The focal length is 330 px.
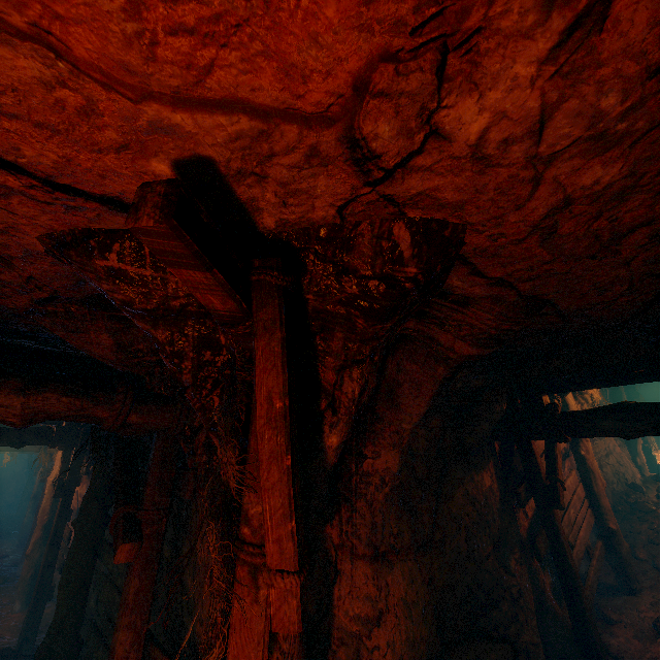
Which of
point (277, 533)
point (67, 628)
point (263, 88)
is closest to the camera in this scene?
point (263, 88)

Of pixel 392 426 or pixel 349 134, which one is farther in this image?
pixel 392 426

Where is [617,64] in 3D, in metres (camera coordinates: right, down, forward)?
(0.90, -0.84, 1.04)

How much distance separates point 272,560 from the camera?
1.68 meters

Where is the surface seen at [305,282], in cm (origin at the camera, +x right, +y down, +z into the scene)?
(-14, -28, 191)

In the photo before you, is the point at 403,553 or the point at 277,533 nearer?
the point at 277,533

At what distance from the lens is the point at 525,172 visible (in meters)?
1.40

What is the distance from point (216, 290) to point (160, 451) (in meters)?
2.28

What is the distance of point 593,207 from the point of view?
154 cm

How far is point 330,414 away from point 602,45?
2.11 metres

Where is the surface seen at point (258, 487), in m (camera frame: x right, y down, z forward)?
(-0.41, 0.90, 1.89)

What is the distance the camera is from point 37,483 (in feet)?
45.7

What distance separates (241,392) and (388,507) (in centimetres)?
173

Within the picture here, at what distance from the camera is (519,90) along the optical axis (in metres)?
1.11

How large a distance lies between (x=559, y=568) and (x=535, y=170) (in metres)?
5.59

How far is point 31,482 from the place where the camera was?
72.1 feet

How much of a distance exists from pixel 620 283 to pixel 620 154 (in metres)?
1.03

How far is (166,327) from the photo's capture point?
211 centimetres

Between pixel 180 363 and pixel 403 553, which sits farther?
pixel 403 553

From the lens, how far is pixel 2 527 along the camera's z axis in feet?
57.2

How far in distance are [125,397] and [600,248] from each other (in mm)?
3346

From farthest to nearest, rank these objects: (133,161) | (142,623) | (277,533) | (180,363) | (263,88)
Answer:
(142,623), (180,363), (277,533), (133,161), (263,88)

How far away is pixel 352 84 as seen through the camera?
1057 mm
